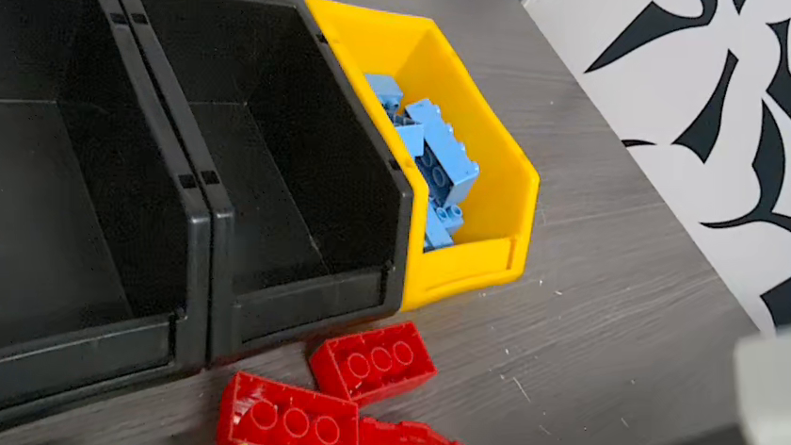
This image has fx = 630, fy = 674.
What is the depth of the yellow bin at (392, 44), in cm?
42.2
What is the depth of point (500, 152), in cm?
42.1
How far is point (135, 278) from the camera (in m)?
0.293
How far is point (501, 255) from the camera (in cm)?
41.1
